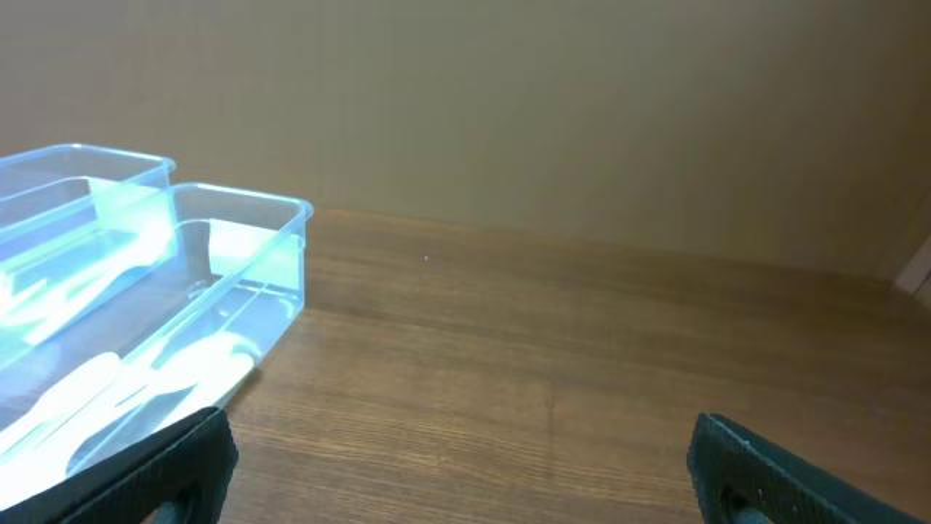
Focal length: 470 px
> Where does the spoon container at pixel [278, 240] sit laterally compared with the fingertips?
13 cm left.
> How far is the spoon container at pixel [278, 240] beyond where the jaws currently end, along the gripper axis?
Approx. 25 cm.
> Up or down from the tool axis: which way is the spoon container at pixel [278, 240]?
Down.
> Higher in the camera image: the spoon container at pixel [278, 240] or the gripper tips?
The spoon container at pixel [278, 240].
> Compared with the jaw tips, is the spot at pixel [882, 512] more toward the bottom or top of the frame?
Bottom.
